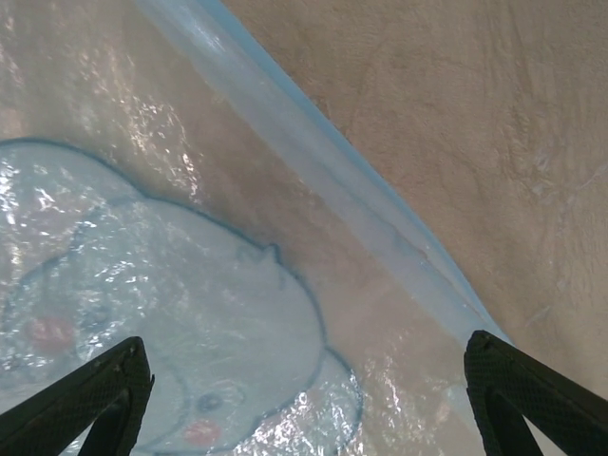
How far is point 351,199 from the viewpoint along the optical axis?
0.134 metres

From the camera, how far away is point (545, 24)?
4.75 inches

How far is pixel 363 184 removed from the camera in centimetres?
13.2

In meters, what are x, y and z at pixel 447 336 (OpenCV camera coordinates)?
(0.063, 0.048, 0.157)

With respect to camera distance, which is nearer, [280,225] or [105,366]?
[105,366]

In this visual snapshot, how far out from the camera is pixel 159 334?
0.144 m

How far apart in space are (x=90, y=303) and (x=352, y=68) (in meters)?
0.125

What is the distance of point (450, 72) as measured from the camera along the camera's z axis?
12.3 centimetres

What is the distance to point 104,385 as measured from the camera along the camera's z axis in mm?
76

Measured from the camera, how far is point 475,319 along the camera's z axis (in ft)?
0.512

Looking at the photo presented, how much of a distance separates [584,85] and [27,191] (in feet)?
0.638

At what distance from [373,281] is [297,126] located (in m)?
0.066

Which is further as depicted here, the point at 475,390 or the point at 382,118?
the point at 382,118

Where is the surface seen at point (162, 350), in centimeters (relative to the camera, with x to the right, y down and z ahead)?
(-5.4, 4.9, 14.6)

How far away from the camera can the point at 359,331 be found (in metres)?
0.152

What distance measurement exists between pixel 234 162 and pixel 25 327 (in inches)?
3.97

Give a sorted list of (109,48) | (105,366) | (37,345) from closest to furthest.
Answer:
1. (105,366)
2. (109,48)
3. (37,345)
